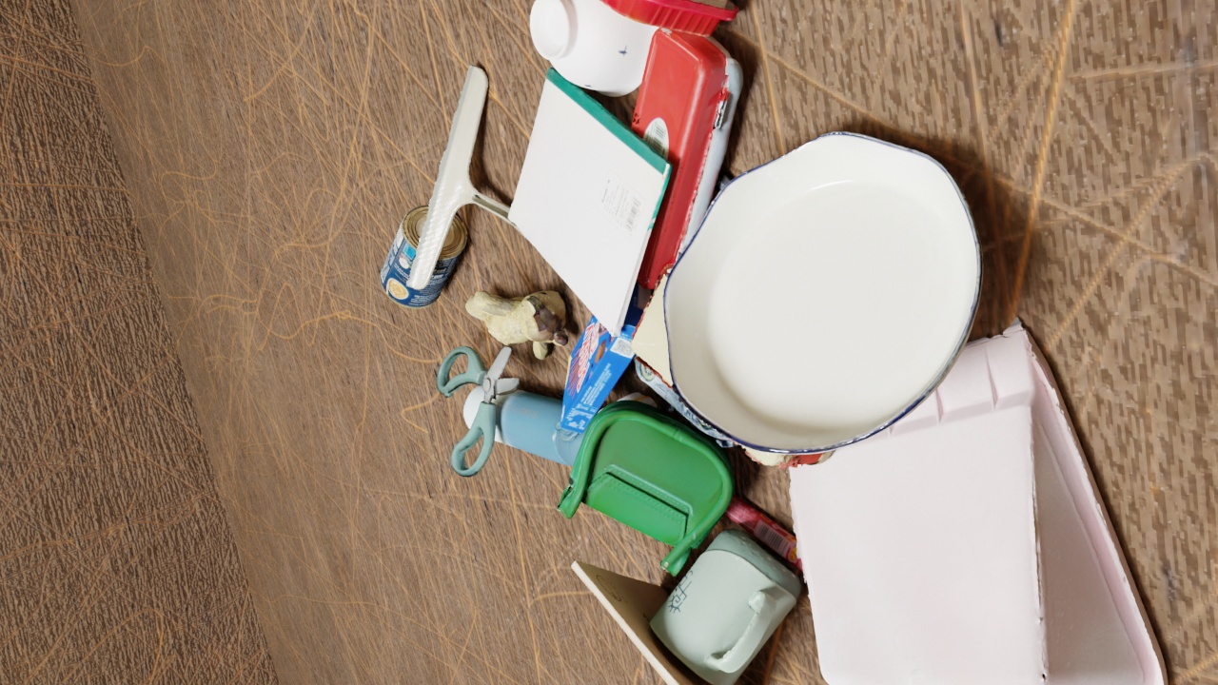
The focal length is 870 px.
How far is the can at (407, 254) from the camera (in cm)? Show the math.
Edge pixels: (459, 216), (414, 308)
True size ≈ 11.8 cm
Size in the image = √((459 − 414)² + (308 − 216)²) = 102 px
Depth = focal length × true size / size in the image = 870 × 11.8 / 102 = 100.6 cm
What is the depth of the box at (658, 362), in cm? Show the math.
Edge pixels: (656, 284), (823, 462)
True size ≈ 17.7 cm
Size in the image = √((823 − 656)² + (462 − 284)²) = 244 px
Depth = focal length × true size / size in the image = 870 × 17.7 / 244 = 63.1 cm
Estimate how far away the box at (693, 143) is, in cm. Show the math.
Edge pixels: (703, 35), (644, 289)
True size ≈ 20.0 cm
Size in the image = √((703 − 644)² + (289 − 35)²) = 261 px
Depth = focal length × true size / size in the image = 870 × 20.0 / 261 = 66.7 cm
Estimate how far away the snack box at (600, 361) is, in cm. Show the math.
Edge pixels: (634, 304), (559, 430)
True size ≈ 13.2 cm
Size in the image = √((634 − 559)² + (430 − 304)²) = 147 px
Depth = focal length × true size / size in the image = 870 × 13.2 / 147 = 78.1 cm
